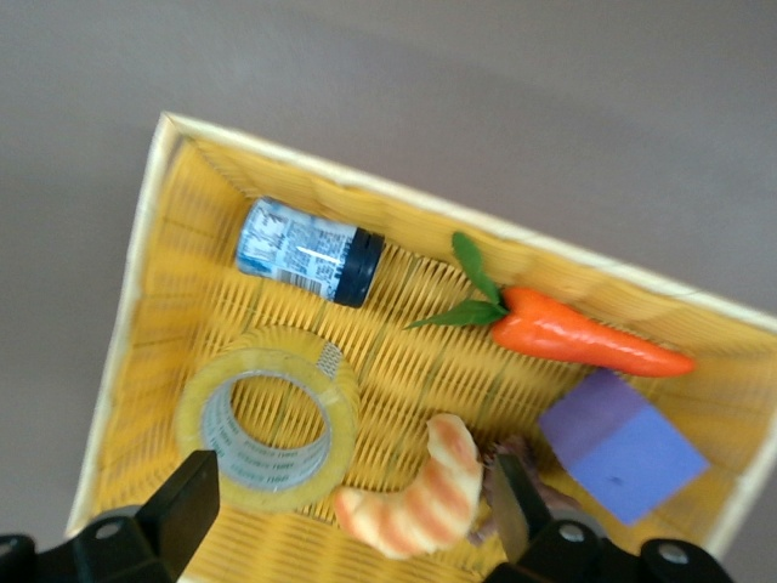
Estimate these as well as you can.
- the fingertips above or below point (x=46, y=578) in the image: above
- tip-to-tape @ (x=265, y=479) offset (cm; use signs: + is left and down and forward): (7.2, 8.0, 13.9)
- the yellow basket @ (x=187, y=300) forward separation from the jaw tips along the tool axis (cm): 15.3
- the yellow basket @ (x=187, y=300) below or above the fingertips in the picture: above
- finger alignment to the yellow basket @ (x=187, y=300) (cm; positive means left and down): (12.3, -3.8)
